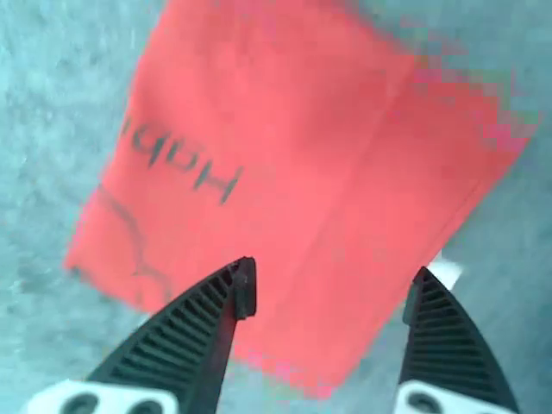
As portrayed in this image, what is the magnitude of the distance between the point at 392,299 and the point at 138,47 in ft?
0.57

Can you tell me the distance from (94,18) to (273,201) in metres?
0.12

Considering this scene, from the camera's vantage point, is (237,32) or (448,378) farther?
(237,32)

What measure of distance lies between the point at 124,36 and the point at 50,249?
11.8cm

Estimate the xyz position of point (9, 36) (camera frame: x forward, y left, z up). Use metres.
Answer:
(0.183, 0.130, 0.081)

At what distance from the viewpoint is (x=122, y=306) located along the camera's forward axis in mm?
216

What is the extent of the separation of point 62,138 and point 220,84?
0.08 meters

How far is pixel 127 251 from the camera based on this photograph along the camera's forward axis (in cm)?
20.6

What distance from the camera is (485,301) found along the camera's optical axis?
0.655ft

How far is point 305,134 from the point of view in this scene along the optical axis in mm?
184

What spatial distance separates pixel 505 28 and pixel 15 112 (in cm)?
23.0

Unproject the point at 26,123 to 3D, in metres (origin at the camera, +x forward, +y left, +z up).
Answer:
(0.193, 0.128, 0.041)

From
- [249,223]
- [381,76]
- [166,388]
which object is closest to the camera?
[166,388]

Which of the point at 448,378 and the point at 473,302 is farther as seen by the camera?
the point at 473,302

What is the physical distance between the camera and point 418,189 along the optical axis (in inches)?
7.34

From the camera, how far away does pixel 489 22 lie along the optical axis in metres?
0.17

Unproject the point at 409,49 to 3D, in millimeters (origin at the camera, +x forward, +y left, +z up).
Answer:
(171, -55, 69)

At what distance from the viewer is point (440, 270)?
0.20 m

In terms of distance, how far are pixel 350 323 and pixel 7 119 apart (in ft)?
0.67

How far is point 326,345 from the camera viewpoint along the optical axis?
8.42 inches

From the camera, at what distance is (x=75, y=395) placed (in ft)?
0.23

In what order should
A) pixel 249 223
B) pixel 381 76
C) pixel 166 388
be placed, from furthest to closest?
pixel 249 223, pixel 381 76, pixel 166 388

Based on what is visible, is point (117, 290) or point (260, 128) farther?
point (117, 290)
